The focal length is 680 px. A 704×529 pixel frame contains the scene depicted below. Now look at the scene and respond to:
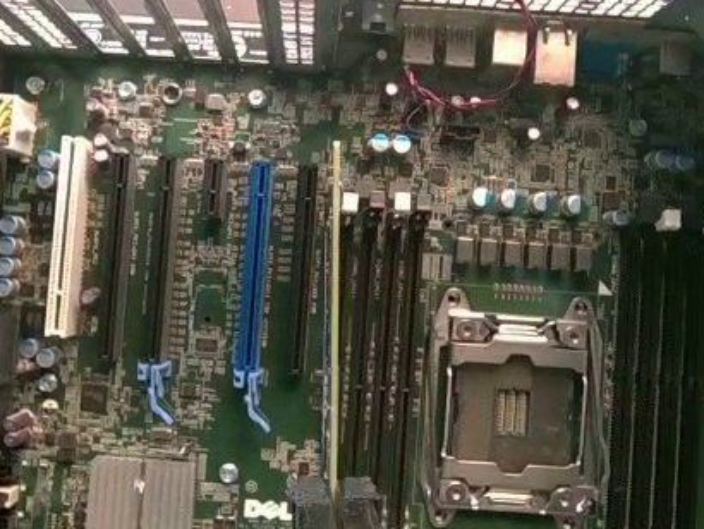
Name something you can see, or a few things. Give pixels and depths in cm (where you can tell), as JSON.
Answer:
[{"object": "empty processor socket", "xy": [507, 413], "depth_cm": 30.2}, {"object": "motherboard", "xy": [200, 316], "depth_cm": 29.6}, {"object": "ram", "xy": [335, 316]}]

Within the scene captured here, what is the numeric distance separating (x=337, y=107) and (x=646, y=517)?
22.4cm

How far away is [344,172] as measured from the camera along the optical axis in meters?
0.301

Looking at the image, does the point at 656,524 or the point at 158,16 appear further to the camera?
the point at 656,524

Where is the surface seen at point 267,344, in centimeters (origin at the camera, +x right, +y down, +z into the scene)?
(-3.8, 3.5, 29.8)

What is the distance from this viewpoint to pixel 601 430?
0.304 m

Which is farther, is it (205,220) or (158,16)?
(205,220)

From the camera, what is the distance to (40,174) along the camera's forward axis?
0.935ft

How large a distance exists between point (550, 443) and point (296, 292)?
0.421ft

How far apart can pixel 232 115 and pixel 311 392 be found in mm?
128

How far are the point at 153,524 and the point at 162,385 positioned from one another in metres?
0.060

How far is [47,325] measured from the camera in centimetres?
27.7

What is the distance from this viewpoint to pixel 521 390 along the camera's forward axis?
0.302m

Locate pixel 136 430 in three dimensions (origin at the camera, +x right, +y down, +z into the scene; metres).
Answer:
(-0.095, 0.073, 0.293)

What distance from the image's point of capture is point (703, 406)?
30.9cm

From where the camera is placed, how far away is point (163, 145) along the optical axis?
296 millimetres

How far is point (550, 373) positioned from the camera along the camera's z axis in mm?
303
